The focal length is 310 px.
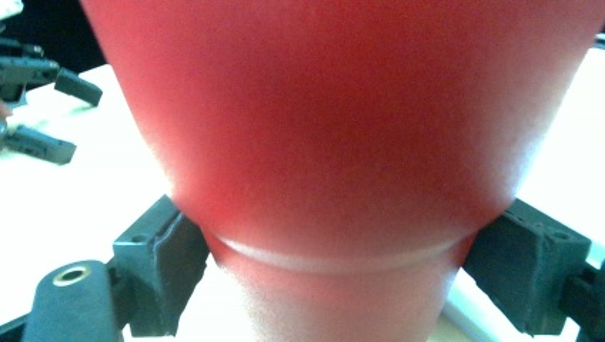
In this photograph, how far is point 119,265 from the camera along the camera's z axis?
6.5 centimetres

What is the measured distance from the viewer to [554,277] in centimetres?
6.5

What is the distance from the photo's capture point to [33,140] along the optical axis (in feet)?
0.894

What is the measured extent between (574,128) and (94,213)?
1.235ft

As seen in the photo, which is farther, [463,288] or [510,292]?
[463,288]

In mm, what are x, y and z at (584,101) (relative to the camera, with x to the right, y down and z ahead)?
(250, -62, 272)

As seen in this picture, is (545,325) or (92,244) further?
(92,244)

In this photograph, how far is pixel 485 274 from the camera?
0.079 metres

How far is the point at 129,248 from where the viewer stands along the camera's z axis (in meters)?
0.063

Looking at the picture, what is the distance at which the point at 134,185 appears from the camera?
24.2 centimetres

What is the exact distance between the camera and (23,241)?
0.210m

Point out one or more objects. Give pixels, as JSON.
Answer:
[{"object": "cup", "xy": [343, 128]}]

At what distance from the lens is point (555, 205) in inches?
7.68

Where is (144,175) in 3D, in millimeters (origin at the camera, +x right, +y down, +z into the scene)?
(-128, 3, 252)

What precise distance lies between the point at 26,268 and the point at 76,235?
0.101 feet

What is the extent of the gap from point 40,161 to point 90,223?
0.113m

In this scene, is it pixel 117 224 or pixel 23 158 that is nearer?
pixel 117 224
